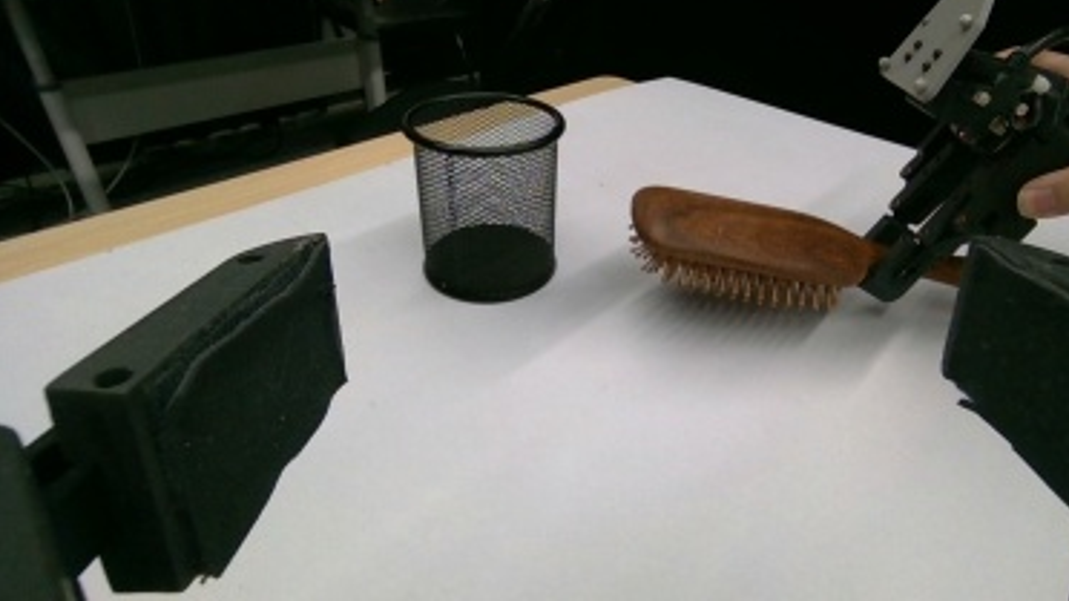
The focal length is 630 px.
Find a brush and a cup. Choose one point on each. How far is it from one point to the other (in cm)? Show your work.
Brush: pixel (757, 254), depth ≈ 33.5 cm
Cup: pixel (484, 133), depth ≈ 38.8 cm
Difference across the image ≈ 17.4 cm
Depth difference = 38.8 - 33.5 = 5.3 cm
Straight-line distance = sqrt(difference across the image^2 + depth difference^2) = sqrt(17.4^2 + 5.3^2) = 18.2 cm
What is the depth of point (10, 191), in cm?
163.2
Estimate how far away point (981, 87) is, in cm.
29.0
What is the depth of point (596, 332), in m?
0.35
